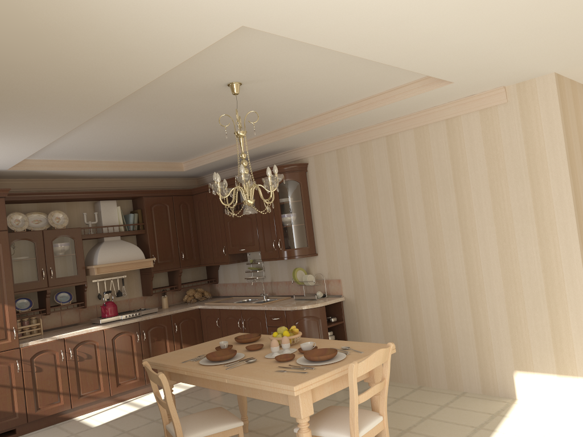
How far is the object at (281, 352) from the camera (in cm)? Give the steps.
Endpoints: (264, 357), (296, 348)
Actual size ≈ 21.6 cm
Size in pixels = √((296 − 264)² + (357 − 348)²) = 33 px
Focal length ≈ 500 px
Distance from the camera = focal length × actual size ÷ size in pixels = 500 × 21.6 ÷ 33 = 327.3 cm
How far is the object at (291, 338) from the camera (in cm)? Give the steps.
Endpoints: (269, 336), (301, 336)
Actual size ≈ 23.0 cm
Size in pixels = 301 − 269 = 32 px
Distance from the camera = focal length × actual size ÷ size in pixels = 500 × 23.0 ÷ 32 = 359.4 cm
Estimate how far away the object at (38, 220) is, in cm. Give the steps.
Endpoints: (28, 224), (49, 224)
Actual size ≈ 23.1 cm
Size in pixels = 49 − 28 = 21 px
Distance from the camera = focal length × actual size ÷ size in pixels = 500 × 23.1 ÷ 21 = 550.0 cm
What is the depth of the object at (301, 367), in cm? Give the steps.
Endpoints: (289, 366), (314, 369)
Actual size ≈ 14.8 cm
Size in pixels = √((314 − 289)² + (369 − 366)²) = 25 px
Distance from the camera = focal length × actual size ÷ size in pixels = 500 × 14.8 ÷ 25 = 296.0 cm
